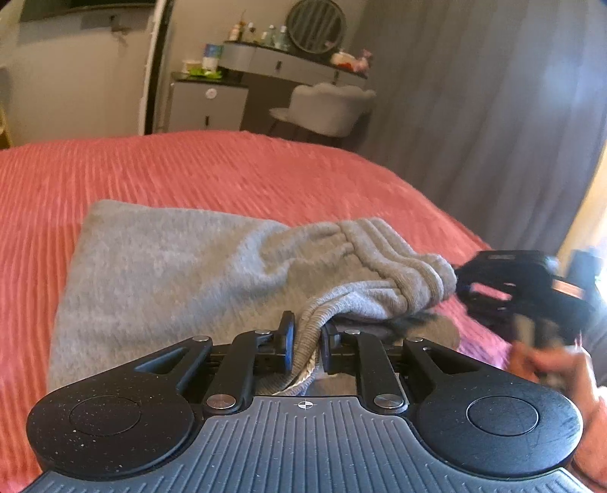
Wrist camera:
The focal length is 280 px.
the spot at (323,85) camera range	50.1 in
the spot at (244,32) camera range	51.1 in
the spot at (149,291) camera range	7.1 in
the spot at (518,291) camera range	8.7 in
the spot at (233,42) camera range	48.3 in
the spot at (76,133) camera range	50.5 in
